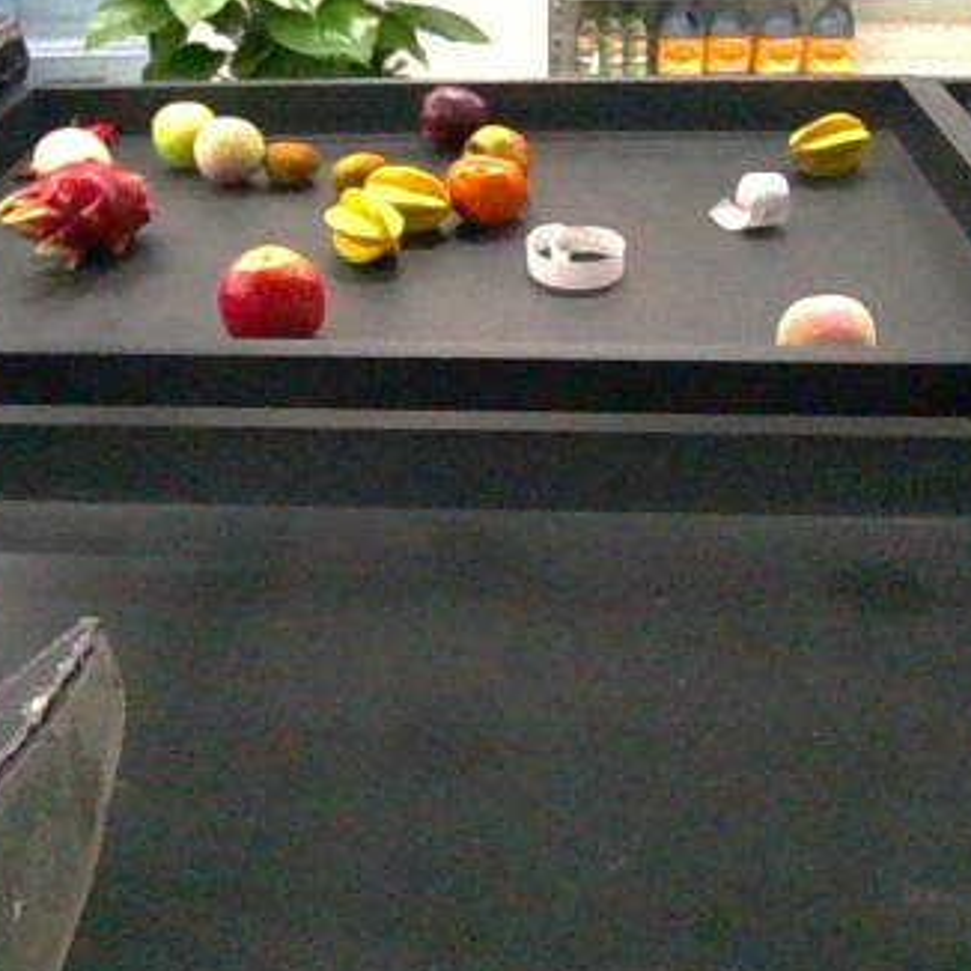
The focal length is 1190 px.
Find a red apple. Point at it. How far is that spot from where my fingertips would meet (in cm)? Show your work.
Where the fingertips would meet: at (575, 651), depth ≈ 10.0 cm
Red apple: at (272, 296), depth ≈ 103.1 cm
Ahead = object depth − fingertip depth = 103.1 − 10.0 = 93.1 cm
Right of the fingertips ≈ -19.0 cm
Down from the fingertips ≈ -9.9 cm
Total distance = √(ahead² + right² + down²) = √(93.1² + (-19.0)² + (-9.9)²) = 95.5 cm
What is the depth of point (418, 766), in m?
0.656
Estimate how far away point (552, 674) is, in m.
0.713
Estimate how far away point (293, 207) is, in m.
1.332
